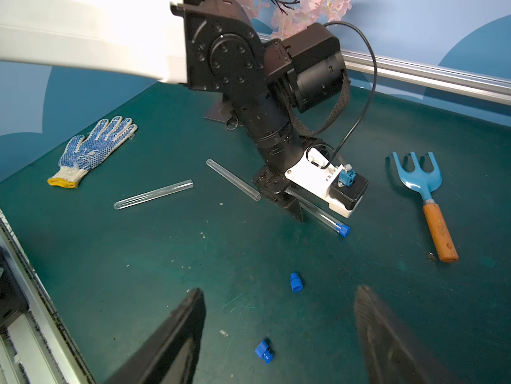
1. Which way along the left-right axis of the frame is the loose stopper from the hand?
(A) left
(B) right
B
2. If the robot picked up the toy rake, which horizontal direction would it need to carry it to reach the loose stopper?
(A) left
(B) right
A
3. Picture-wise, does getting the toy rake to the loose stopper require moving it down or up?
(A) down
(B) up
A
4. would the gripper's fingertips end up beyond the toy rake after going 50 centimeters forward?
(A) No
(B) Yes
B
